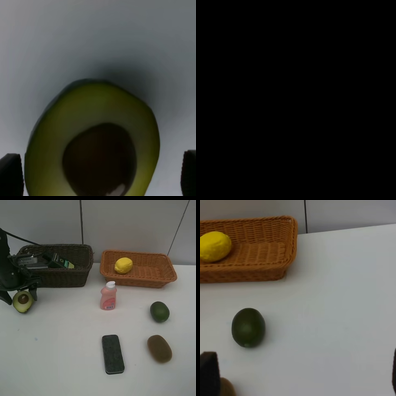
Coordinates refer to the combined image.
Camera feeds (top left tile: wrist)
[request] Work out how far the halved avocado at (93, 143) is from the point at (10, 46). [centimetres] Leave out the unit.
[reply] 7.4
[request] I'd like the distance from the camera to the halved avocado at (93, 143). [centimetres] Leave out the unit.
[reply] 10.4
[request] How far away from the viewer does the point at (195, 109) sit (centimetres)? Leave out the unit.
[reply] 15.2
[request] The point at (33, 66) and the point at (113, 110): distance (centimetres)? Leave out the unit.
[reply] 6.0
[request] Which is the far one, the point at (15, 69) or the point at (113, 110)?
[reply] point at (15, 69)
